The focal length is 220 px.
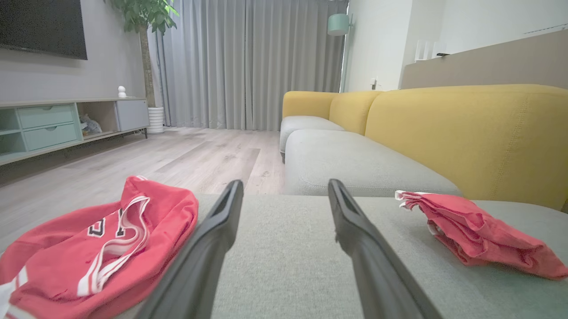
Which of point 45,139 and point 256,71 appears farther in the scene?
point 256,71

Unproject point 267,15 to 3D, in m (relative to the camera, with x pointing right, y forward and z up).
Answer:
(-0.250, 3.284, 2.373)

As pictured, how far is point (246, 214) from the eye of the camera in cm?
39.6

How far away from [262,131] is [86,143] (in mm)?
2274

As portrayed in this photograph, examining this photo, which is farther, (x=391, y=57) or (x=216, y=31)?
(x=216, y=31)

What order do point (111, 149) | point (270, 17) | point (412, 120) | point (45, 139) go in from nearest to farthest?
point (412, 120) < point (45, 139) < point (111, 149) < point (270, 17)

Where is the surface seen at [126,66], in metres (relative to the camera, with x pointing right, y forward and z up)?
(-2.035, 2.720, 1.325)

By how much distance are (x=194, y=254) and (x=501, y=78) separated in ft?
4.609

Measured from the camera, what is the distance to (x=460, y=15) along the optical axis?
4.819 ft

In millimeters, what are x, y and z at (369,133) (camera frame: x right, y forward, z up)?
(635, 1612, 266)

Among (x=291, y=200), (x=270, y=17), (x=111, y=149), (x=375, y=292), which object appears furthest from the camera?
(x=270, y=17)

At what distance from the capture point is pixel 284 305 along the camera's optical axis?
0.226 metres

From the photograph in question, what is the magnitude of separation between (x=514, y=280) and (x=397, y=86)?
1.878m

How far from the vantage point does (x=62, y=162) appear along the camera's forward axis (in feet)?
5.647

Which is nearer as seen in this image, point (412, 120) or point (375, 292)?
point (375, 292)

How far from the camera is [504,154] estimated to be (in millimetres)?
625

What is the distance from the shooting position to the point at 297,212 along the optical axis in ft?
1.354

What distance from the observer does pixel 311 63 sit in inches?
137.63

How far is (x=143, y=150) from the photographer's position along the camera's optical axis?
2.186 metres

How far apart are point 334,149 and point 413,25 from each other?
147.3cm

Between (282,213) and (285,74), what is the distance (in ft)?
11.594

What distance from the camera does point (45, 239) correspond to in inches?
10.91

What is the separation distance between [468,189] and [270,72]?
11.022 feet
